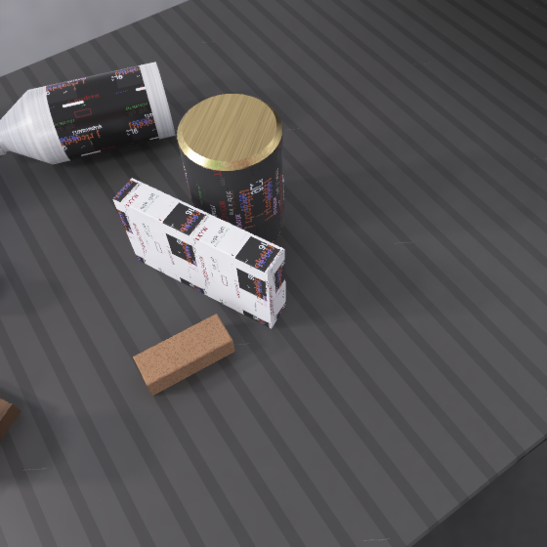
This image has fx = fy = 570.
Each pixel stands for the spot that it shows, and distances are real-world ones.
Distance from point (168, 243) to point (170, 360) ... 84 millimetres
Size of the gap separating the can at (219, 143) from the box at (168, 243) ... 16 millimetres
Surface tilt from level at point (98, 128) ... 69 degrees
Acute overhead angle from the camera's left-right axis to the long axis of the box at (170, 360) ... 30 degrees
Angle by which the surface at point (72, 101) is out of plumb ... 68 degrees
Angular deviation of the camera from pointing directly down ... 32 degrees
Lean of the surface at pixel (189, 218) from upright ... 90 degrees
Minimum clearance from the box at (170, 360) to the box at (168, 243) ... 17 millimetres
